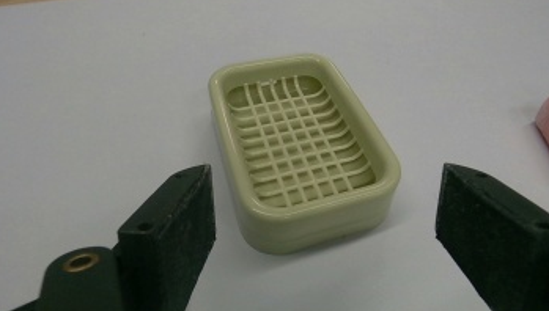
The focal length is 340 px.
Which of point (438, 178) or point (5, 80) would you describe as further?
point (5, 80)

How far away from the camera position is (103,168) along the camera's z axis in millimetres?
210

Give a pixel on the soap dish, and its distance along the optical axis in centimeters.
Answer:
(304, 146), 19.9 centimeters

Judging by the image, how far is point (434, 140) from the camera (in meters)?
0.226

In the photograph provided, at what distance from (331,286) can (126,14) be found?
0.304 metres

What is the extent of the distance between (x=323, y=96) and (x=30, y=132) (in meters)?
0.192

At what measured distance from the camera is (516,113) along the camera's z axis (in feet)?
0.796

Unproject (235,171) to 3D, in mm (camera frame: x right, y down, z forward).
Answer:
(-19, 8, 165)

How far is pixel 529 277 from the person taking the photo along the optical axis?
0.214ft

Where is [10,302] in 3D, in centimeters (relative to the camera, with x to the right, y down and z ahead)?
(-12.1, 6.7, 15.9)

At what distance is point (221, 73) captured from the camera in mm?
216

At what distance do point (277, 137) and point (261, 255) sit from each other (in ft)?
0.222

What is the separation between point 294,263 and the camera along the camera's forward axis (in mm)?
170

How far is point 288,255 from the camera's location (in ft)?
0.566

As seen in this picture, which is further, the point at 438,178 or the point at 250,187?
the point at 438,178

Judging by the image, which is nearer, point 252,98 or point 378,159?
point 378,159

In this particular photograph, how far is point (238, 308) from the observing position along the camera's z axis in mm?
156

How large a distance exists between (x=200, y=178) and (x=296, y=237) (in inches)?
3.32
